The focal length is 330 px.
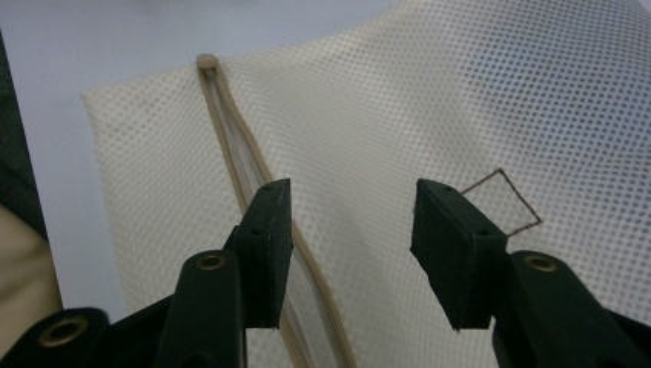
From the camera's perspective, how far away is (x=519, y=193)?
0.17 meters

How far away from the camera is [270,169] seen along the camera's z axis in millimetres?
175

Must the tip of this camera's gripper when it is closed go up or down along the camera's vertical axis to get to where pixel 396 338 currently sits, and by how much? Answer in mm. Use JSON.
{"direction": "down", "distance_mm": 66}

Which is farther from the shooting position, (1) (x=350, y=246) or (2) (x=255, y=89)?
(2) (x=255, y=89)

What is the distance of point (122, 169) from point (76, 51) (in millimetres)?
81

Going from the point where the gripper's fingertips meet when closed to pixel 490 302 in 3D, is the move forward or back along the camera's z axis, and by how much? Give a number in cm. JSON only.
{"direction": "back", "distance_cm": 4.0}

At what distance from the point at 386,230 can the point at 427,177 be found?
0.04 m

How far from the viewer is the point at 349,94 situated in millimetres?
199

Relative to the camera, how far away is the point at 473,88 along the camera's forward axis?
0.19 meters

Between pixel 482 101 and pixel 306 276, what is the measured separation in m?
0.13

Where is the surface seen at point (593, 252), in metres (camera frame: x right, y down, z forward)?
(0.131, 0.034, 0.162)

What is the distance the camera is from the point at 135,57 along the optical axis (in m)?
0.20

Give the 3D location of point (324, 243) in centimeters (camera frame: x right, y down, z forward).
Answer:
(0.0, 2.9, 16.3)

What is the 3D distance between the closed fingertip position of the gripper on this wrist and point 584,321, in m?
0.07

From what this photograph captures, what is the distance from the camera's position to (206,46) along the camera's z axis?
8.02 inches

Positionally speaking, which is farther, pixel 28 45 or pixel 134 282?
pixel 28 45

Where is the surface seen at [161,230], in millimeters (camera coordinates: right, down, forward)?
(-82, 24, 167)

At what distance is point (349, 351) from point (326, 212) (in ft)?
0.21

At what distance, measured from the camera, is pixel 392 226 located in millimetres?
172

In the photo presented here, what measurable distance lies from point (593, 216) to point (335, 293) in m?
0.13

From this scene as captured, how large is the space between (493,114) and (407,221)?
0.08 meters

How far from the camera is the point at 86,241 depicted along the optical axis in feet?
0.53

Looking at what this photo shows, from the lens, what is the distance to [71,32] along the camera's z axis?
0.20 metres

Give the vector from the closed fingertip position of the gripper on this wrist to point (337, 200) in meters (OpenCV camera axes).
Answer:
(-0.003, 0.002, 0.060)
